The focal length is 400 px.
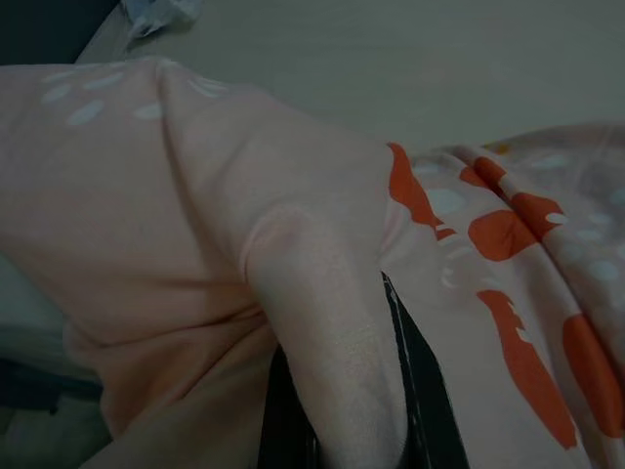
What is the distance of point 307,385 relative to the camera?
0.063 m

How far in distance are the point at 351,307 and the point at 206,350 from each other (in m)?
0.060

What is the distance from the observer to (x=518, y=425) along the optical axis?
0.094 m

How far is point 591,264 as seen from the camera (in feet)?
0.559

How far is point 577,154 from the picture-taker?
0.248 metres

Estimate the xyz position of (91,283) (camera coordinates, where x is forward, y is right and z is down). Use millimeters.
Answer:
(115, -65, 15)

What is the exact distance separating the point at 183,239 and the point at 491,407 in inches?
3.45

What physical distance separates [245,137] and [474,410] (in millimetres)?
90

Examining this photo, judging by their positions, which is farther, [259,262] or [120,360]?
[120,360]

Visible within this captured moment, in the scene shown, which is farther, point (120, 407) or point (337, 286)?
point (120, 407)

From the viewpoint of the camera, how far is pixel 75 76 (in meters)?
0.147

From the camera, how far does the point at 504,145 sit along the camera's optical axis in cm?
28.2

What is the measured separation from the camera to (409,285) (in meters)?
0.112

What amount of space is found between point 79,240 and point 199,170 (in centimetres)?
4.3

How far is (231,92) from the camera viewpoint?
0.138m

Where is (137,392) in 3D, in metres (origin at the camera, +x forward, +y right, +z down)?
(0.116, -0.052, 0.047)

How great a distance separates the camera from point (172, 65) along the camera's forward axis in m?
0.148

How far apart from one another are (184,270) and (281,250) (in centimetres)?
4.8

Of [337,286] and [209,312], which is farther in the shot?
[209,312]

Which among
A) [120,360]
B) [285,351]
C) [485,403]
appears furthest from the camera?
[120,360]

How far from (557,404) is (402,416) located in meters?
0.091

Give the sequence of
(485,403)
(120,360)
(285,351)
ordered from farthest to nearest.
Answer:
(120,360)
(485,403)
(285,351)

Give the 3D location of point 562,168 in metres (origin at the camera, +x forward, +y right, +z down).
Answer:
(0.243, 0.150, -0.039)
